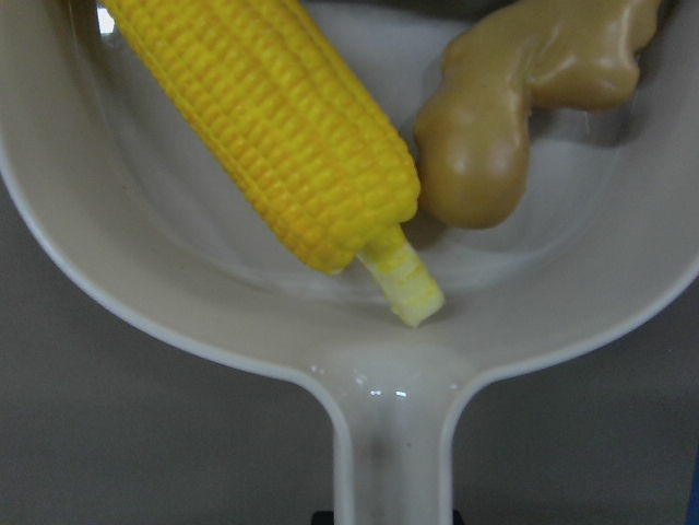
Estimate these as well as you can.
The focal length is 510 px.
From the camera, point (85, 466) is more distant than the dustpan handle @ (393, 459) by 5.0 centimetres.
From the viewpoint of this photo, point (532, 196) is 19.9 centimetres away.
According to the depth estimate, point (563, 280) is 18.2 centimetres from the camera.
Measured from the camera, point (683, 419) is 22.2 centimetres away.
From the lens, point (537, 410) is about 21.3 centimetres away.
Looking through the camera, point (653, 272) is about 15.8 centimetres away.
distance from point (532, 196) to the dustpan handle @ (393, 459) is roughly 11.4 centimetres
